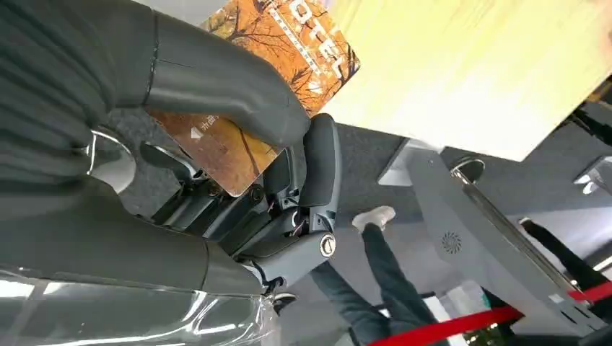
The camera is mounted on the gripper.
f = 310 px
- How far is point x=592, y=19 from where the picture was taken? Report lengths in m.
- Estimated at 0.335 m.
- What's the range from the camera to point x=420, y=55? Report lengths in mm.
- Depth: 287 mm.
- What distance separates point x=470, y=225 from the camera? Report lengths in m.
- Point x=470, y=225 sits about 1.287 m away.
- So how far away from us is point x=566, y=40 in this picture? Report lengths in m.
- The depth is 0.343 m.
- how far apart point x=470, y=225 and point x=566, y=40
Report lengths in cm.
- About 108.4 cm.
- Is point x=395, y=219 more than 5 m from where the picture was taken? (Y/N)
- N
